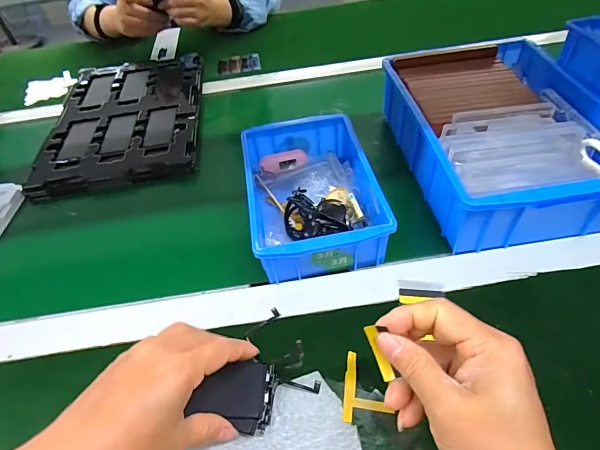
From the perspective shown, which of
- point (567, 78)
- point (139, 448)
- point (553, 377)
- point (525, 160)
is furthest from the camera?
point (567, 78)

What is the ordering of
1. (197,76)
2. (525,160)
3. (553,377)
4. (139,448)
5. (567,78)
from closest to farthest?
(139,448), (553,377), (525,160), (567,78), (197,76)

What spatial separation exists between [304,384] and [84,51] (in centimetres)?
90.3

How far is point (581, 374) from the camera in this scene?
0.988 ft

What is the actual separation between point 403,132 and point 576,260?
0.793 feet

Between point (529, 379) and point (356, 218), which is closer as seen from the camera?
point (529, 379)

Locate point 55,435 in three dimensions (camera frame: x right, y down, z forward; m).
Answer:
(-0.135, 0.116, 0.213)

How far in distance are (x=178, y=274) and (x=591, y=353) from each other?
1.849ft

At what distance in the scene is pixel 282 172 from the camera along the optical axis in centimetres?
49.4

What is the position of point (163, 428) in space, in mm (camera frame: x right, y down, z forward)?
(-82, 122, 232)

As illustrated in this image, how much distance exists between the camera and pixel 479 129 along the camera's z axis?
0.400 metres

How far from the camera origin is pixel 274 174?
0.493m

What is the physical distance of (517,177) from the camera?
1.193ft

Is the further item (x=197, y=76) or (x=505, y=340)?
(x=197, y=76)

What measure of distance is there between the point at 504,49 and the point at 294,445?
21.87 inches

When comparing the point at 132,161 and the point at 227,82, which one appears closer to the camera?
the point at 132,161

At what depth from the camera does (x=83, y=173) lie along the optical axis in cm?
52.0

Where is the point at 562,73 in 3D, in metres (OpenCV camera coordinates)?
(0.318, -0.184, 0.468)

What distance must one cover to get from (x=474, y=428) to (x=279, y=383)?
169 millimetres

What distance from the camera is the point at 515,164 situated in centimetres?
36.9

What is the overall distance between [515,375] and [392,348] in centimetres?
6.6

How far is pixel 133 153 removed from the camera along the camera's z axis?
538 millimetres

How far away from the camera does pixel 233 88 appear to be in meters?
0.679
